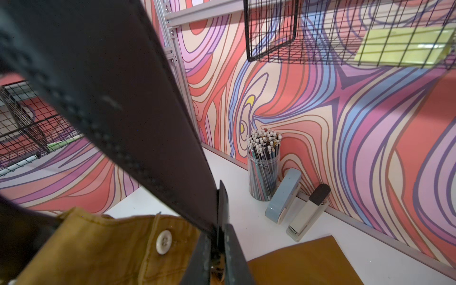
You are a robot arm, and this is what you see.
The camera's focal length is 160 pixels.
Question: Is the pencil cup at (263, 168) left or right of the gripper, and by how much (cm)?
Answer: Right by 10.9 cm.

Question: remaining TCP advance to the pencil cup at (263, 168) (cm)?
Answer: Roughly 27.8 cm.

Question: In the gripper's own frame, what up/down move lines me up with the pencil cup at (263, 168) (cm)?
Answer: Down by 15.3 cm.

